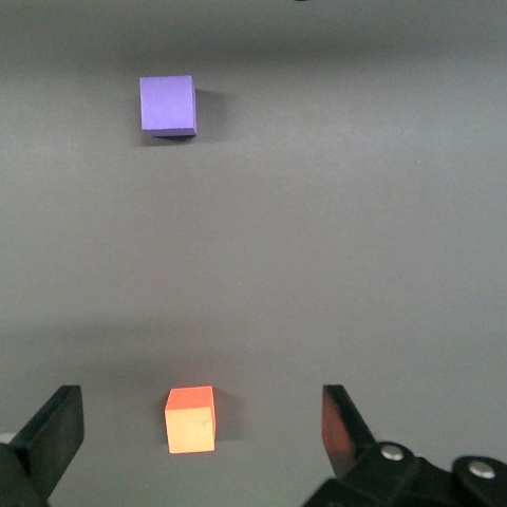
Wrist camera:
Question: So how far away from us is the orange cube in this picture (mm)? Digits only.
Answer: 532

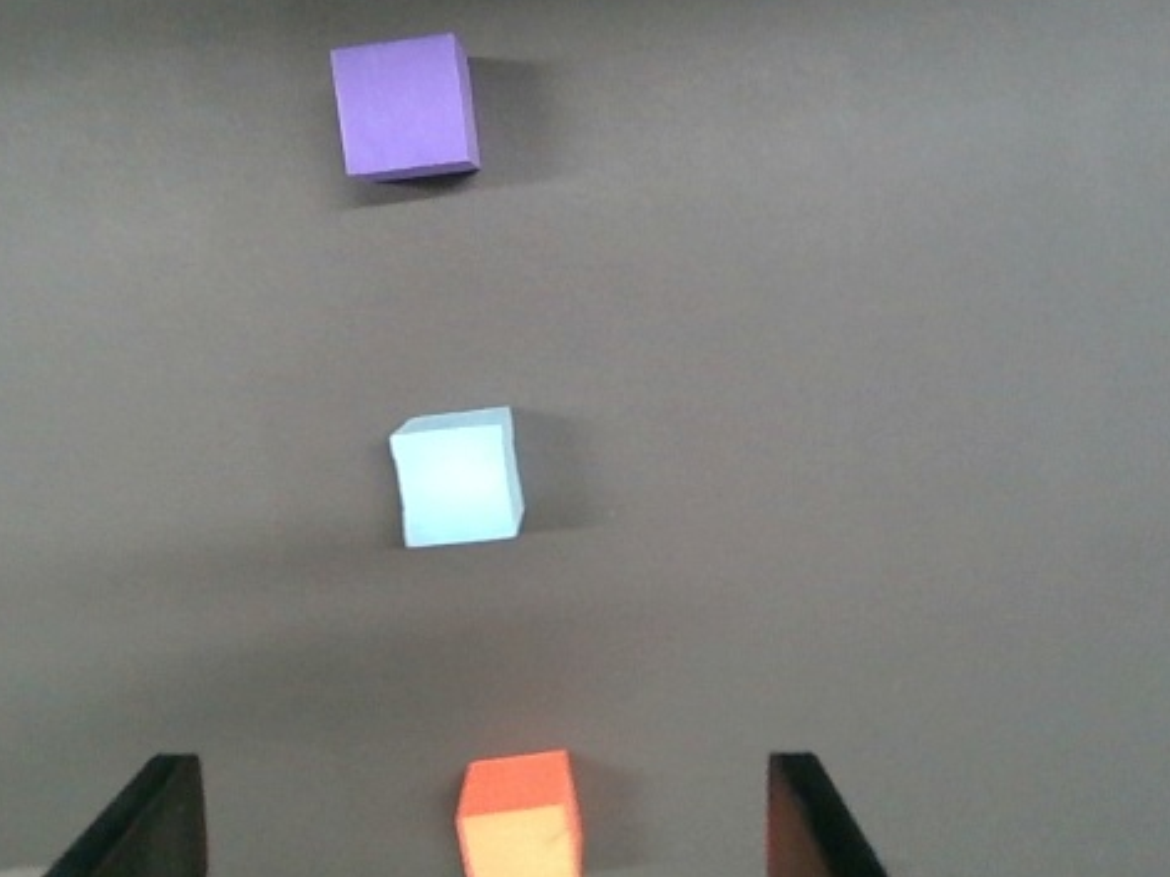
Question: So how far away from us is the purple block in this picture (mm)? Digits only.
Answer: 465

